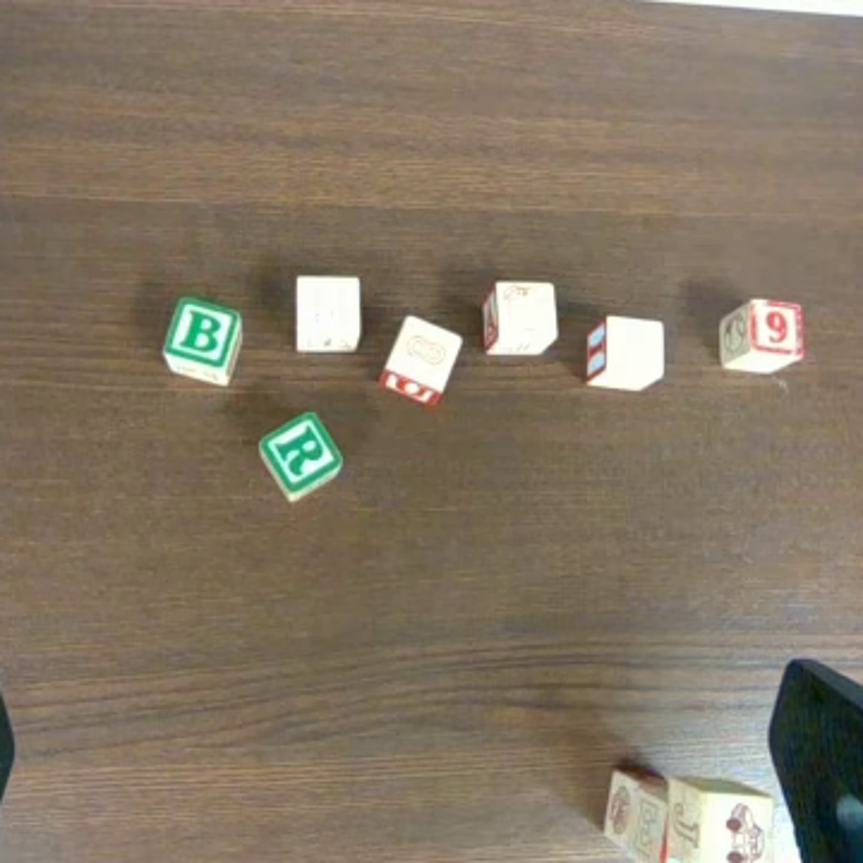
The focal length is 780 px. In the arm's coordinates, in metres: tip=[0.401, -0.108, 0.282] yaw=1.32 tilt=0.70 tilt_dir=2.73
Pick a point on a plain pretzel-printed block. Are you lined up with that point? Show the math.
Plain pretzel-printed block: at (765, 324)
Where the gripper would land if it went straight down: (316, 644)
Gap right in the image ≈ 0.233 m
Gap up in the image ≈ 0.166 m
Image right, in the arm's axes = (cos(yaw), sin(yaw)) = (cos(1.32), sin(1.32)) = (0.248, 0.969)
Image up, in the arm's axes = (-sin(yaw), cos(yaw)) = (-0.969, 0.248)
Move = gap right · image right + gap up · image up = 0.233 · (0.248, 0.969) + 0.166 · (-0.969, 0.248) = (-0.103, 0.267) m
Target = tip + move = (0.401, -0.108) + (-0.103, 0.267) = (0.298, 0.159) m
Length of the move = √((-0.103)² + 0.267²) = 0.286 m
Lined up (within 0.02 m)? 0.286 ≥ 0.02, so no
